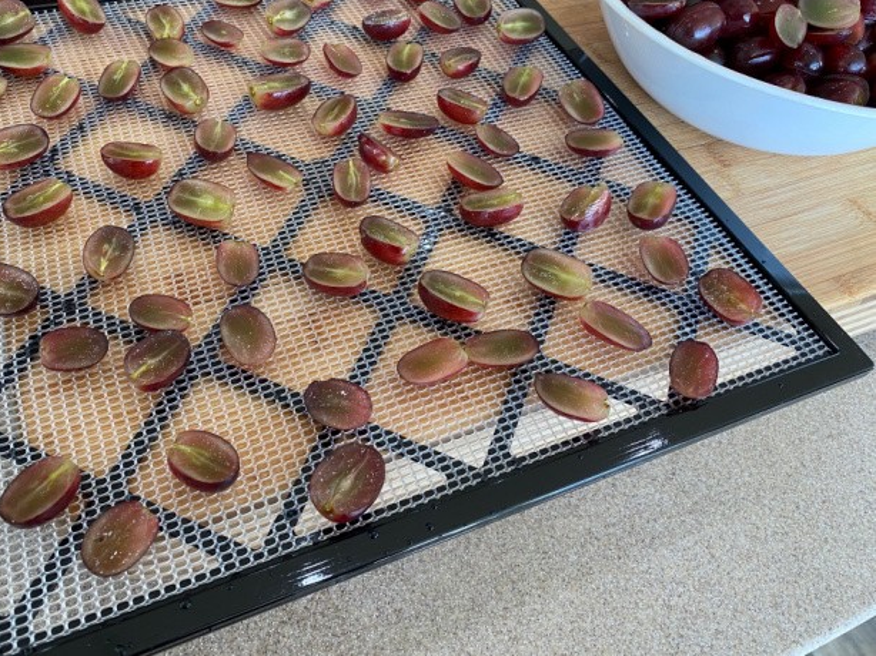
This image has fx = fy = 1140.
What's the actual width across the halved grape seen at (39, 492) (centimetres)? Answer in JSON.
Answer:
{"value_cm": 1.9}
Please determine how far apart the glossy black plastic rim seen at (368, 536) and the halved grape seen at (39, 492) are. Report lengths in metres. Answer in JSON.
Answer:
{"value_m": 0.111}
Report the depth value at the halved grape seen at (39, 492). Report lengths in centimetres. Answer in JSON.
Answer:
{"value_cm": 37.9}
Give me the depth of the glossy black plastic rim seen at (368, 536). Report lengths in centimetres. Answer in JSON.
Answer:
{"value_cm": 38.5}
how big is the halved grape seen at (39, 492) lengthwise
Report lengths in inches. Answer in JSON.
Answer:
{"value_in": 1.2}
